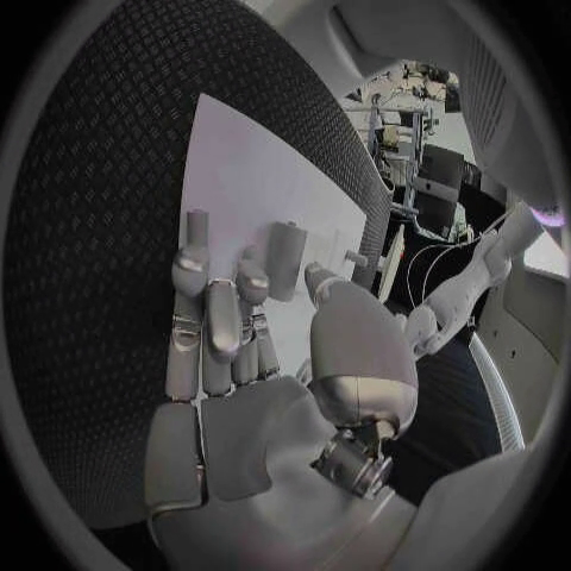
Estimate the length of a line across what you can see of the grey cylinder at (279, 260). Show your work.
Actual span ≈ 3.5 cm
Edge pixels: (266, 258), (300, 264)
Span in the image = √((300 − 266)² + (264 − 258)²) = 35 px
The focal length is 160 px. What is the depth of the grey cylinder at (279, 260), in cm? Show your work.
Distance = focal length × actual span ÷ span in the image = 160 × 3.5 ÷ 35 = 16.0 cm
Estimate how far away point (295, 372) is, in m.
0.308
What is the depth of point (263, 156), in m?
0.122
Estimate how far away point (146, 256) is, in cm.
8.7
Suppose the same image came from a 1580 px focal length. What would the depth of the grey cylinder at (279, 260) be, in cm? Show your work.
Distance = focal length × actual span ÷ span in the image = 1580 × 3.5 ÷ 35 = 158.0 cm
